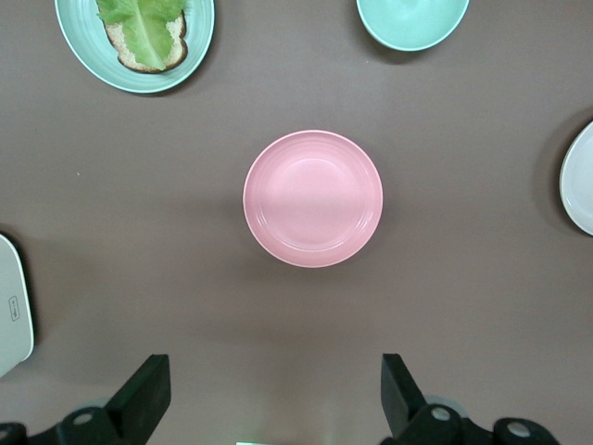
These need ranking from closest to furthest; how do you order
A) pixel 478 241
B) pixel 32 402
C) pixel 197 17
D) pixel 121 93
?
pixel 197 17 < pixel 121 93 < pixel 478 241 < pixel 32 402

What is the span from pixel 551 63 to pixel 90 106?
0.64 m

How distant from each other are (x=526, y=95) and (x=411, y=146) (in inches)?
6.56

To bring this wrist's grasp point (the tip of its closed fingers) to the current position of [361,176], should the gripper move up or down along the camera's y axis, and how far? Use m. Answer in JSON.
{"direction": "up", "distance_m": 0.133}

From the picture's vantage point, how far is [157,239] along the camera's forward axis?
21.80 inches

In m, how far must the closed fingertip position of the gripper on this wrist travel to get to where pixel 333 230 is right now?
0.39

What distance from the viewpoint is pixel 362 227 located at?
531 mm

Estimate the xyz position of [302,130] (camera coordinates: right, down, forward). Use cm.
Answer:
(0.4, -13.6, 50.8)

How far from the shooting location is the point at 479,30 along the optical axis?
0.47m

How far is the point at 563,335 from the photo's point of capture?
588mm

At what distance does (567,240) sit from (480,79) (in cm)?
28.2

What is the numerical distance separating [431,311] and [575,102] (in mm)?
362

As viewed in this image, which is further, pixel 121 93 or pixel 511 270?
pixel 511 270

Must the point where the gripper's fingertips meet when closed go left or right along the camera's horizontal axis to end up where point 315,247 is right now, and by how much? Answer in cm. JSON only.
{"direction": "right", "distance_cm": 3.5}

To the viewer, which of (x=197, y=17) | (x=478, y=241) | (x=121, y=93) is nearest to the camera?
(x=197, y=17)

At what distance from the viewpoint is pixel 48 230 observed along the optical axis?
552 mm

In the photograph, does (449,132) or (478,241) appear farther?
(478,241)

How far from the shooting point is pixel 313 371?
614mm

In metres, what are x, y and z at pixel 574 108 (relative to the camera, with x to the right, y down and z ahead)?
(0.381, -0.164, 0.492)

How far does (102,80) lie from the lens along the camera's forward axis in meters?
0.47

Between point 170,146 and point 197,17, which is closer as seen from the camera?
point 197,17

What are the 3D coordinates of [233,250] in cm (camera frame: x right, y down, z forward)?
(-10.1, 3.8, 55.7)

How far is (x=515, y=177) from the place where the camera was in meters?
0.52

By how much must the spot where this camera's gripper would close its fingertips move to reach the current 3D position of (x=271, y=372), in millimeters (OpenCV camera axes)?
(-38, 188, 451)

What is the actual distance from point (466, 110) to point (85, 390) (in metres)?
0.77

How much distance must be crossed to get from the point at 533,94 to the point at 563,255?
25.1 cm

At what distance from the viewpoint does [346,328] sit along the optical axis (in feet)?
1.94
